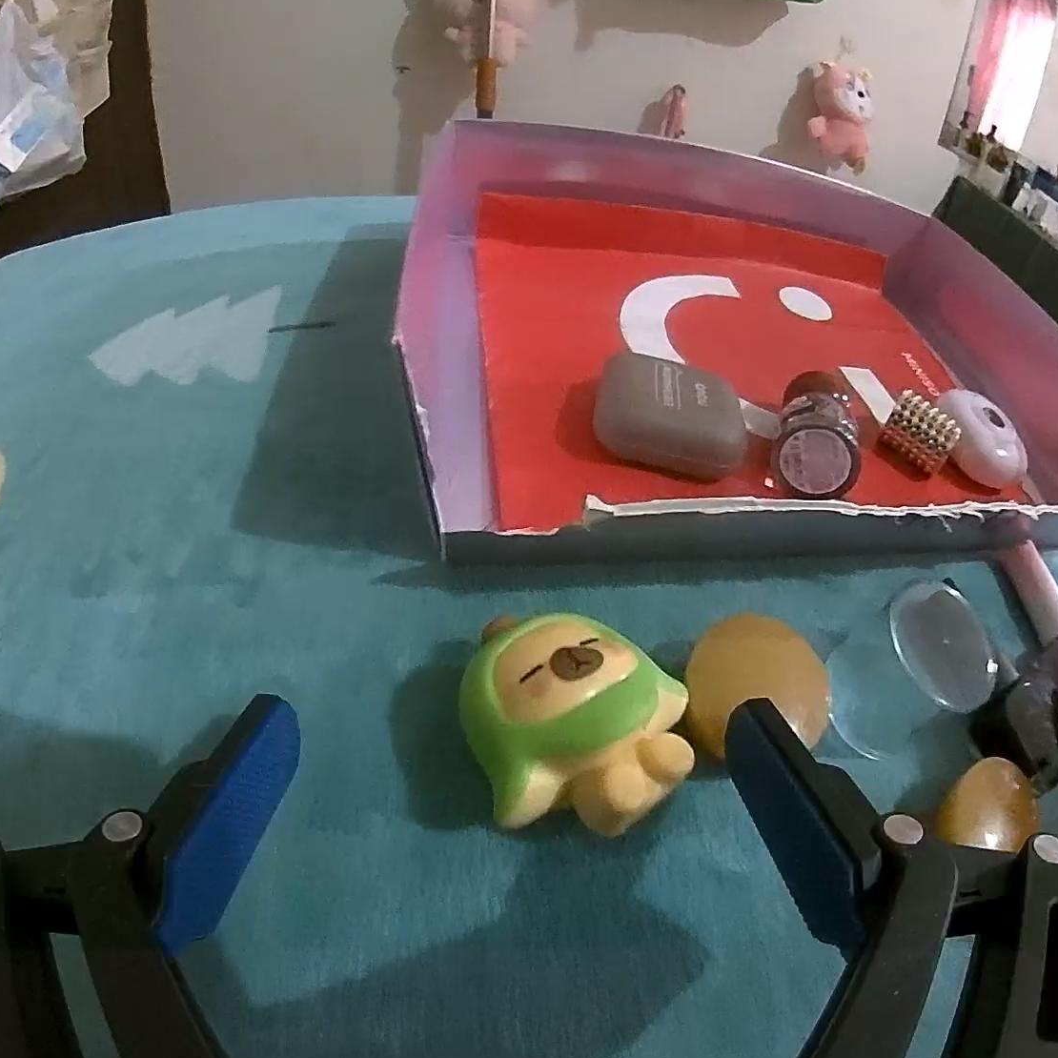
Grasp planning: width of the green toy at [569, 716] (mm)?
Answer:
41 millimetres
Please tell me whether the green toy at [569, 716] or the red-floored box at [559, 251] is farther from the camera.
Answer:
The red-floored box
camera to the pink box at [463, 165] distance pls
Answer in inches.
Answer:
9.9 inches
